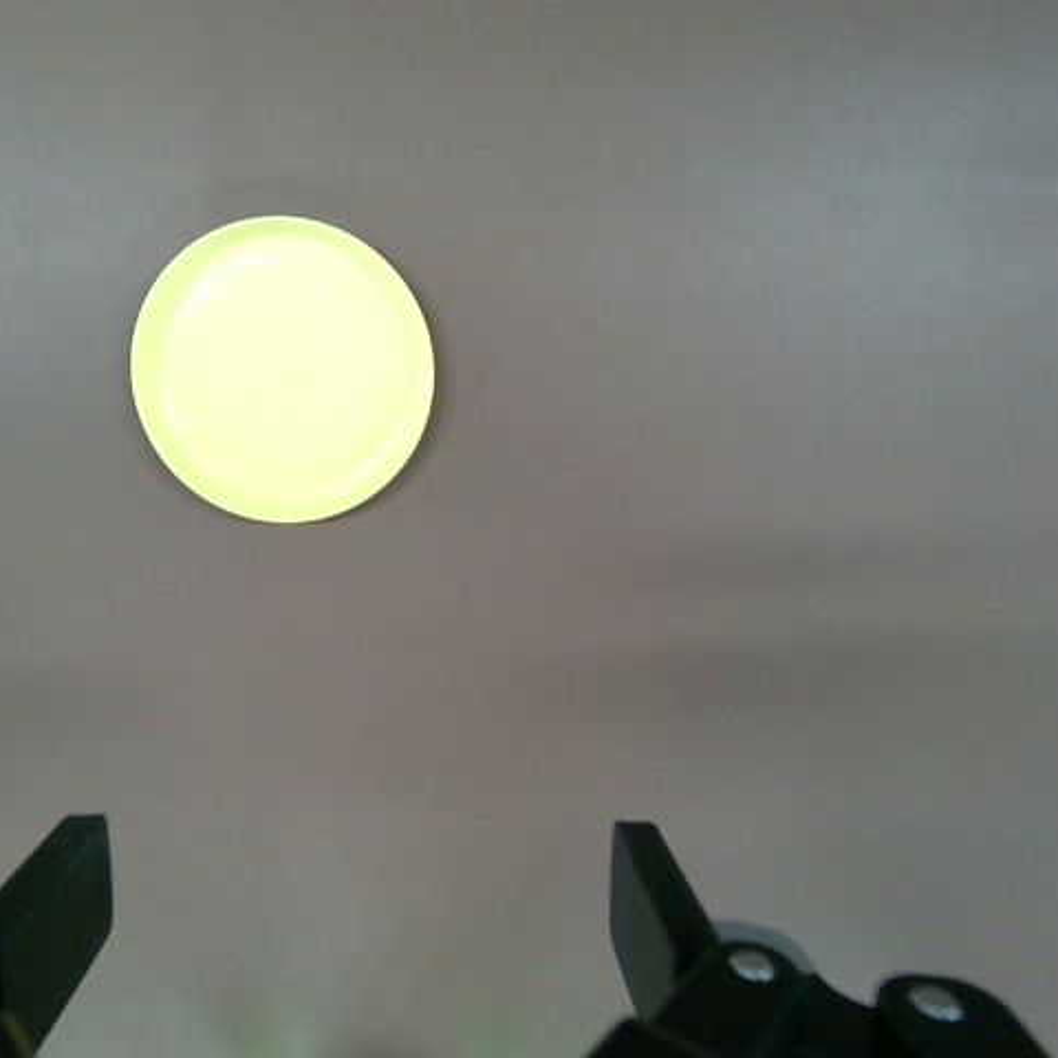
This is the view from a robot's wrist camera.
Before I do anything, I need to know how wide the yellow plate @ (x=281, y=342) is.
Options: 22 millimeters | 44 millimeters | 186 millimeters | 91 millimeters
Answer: 186 millimeters
